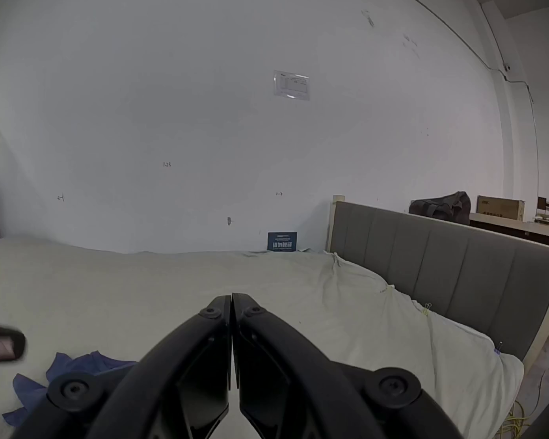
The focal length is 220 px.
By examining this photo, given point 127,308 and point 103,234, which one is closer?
point 127,308

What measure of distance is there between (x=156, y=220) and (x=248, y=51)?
1.077m

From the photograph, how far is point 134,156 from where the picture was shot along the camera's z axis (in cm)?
95.0

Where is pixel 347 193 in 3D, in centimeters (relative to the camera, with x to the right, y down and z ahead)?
(46.5, -15.5, 138.0)

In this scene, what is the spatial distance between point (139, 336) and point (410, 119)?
2068mm

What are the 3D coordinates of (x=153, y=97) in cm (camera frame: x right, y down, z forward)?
(-61.1, -63.1, 92.1)

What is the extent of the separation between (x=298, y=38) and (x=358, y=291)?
1424 mm

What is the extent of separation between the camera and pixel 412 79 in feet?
4.751

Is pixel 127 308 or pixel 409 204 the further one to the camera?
pixel 409 204

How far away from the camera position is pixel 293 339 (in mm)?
71

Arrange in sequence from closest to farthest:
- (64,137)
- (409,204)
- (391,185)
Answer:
(64,137) → (391,185) → (409,204)

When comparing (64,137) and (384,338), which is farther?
(64,137)

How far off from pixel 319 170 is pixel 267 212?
401 millimetres

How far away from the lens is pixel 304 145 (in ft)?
4.049

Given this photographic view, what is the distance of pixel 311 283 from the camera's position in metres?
0.841

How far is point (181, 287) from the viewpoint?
72.5cm

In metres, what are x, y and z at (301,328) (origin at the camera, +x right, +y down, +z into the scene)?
(0.083, 0.299, 0.578)

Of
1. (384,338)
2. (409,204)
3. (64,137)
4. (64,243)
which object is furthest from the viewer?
(409,204)

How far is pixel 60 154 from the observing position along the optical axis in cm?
79.4

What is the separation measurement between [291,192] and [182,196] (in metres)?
0.591

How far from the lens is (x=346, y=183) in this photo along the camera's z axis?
1365 mm

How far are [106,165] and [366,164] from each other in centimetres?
156.4

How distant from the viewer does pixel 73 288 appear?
20.53 inches
